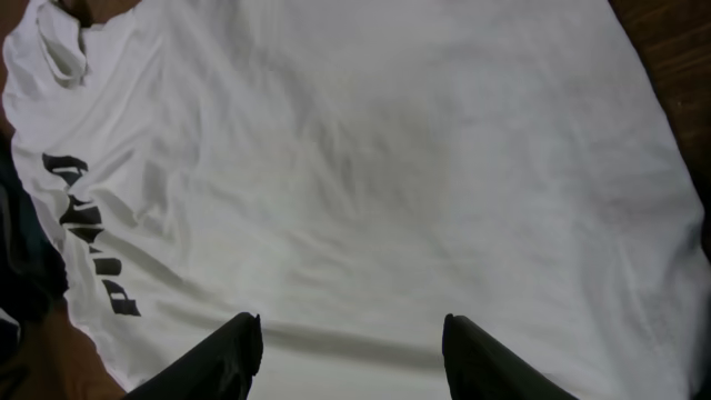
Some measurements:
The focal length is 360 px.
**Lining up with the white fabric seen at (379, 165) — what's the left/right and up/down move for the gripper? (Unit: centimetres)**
right by 1.3 cm and up by 1.1 cm

